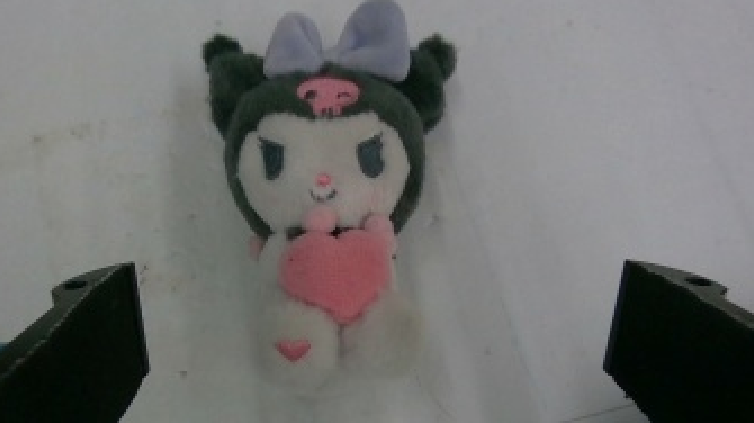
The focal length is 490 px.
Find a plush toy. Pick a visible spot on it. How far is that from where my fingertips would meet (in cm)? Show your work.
Where the fingertips would meet: at (360, 288), depth ≈ 11.2 cm
Plush toy: at (327, 113), depth ≈ 13.8 cm
Ahead = object depth - fingertip depth = 13.8 - 11.2 = 2.6 cm
Right of the fingertips ≈ -0.7 cm
Down from the fingertips ≈ -4.8 cm
Straight-line distance = sqrt(ahead^2 + right^2 + down^2) = sqrt(2.6^2 + (-0.7)^2 + (-4.8)^2) = 5.5 cm
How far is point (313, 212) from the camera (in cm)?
13.4
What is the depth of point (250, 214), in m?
0.149
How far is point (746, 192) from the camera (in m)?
0.190
